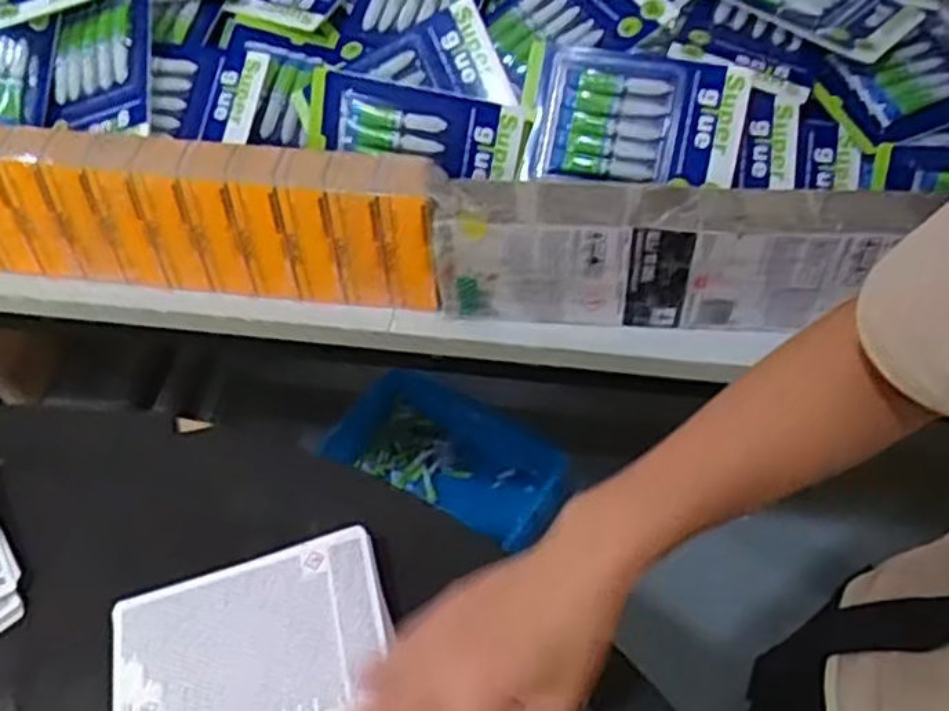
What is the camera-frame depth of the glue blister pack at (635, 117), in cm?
68.0
